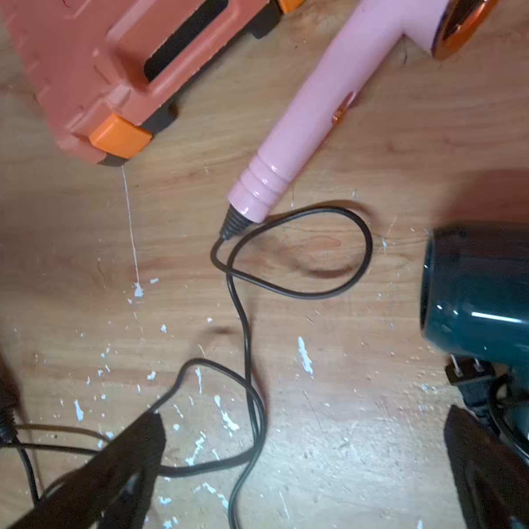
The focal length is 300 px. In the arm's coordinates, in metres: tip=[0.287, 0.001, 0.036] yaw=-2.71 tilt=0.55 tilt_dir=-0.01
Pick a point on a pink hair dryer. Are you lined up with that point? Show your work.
Pink hair dryer: at (440, 23)
Going straight down, the gripper lands at: (392, 304)
Gap right in the picture ≈ 0.014 m
Gap up in the picture ≈ 0.141 m
Picture right, in the arm's axes = (cos(yaw), sin(yaw)) = (cos(-2.71), sin(-2.71)) = (-0.908, -0.418)
Picture up, in the arm's axes = (-sin(yaw), cos(yaw)) = (0.418, -0.908)
Move = gap right · picture right + gap up · picture up = 0.014 · (-0.908, -0.418) + 0.141 · (0.418, -0.908) = (0.046, -0.134) m
New position = tip + move = (0.287, 0.001) + (0.046, -0.134) = (0.333, -0.133) m
Distance to move = √(0.046² + (-0.134)²) = 0.142 m
Lined up (within 0.02 m)? 0.142 ≥ 0.02, so no
